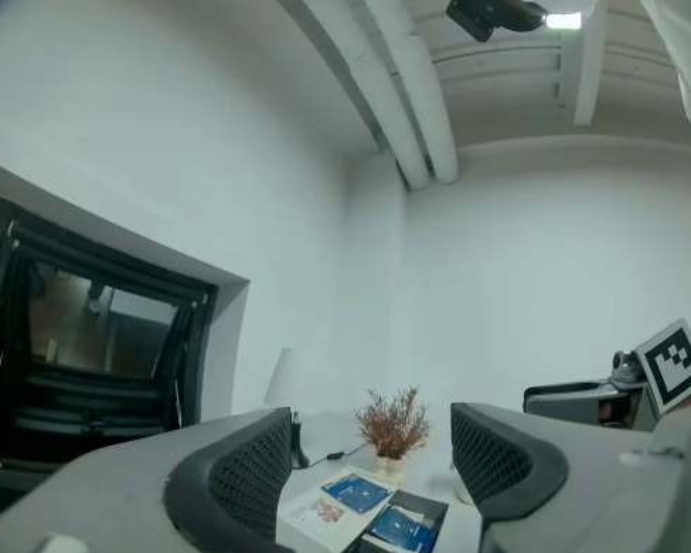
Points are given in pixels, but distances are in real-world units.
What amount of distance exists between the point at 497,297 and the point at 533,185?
2.627 feet

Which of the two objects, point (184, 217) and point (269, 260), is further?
point (269, 260)

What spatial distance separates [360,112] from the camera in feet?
4.178

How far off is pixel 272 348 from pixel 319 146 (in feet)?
4.059

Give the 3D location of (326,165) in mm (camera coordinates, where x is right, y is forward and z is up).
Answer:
(-133, 1345, 735)

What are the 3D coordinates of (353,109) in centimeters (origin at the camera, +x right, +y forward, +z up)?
(3.3, 121.3, 108.2)

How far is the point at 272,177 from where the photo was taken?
0.961 m

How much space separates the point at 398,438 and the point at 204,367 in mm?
849

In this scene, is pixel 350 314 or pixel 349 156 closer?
pixel 350 314

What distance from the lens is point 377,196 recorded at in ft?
4.567

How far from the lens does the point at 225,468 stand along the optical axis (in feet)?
0.142

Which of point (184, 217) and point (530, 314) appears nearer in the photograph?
point (184, 217)

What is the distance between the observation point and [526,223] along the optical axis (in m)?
1.007

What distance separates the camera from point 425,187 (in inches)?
56.93

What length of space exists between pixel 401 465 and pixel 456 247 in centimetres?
115.5

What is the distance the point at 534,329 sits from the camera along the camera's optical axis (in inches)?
32.95

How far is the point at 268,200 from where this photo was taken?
3.062 ft

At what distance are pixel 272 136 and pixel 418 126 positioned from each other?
3.139 ft

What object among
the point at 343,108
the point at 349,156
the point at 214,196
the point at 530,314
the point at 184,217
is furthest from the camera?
the point at 349,156

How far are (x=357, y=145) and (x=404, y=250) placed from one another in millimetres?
874

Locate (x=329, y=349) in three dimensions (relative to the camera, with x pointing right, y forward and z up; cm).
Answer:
(-9.5, 115.8, -40.9)

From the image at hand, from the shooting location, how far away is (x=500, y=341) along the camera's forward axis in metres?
0.914

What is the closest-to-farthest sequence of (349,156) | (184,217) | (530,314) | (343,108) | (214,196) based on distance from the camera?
(184,217)
(214,196)
(530,314)
(343,108)
(349,156)
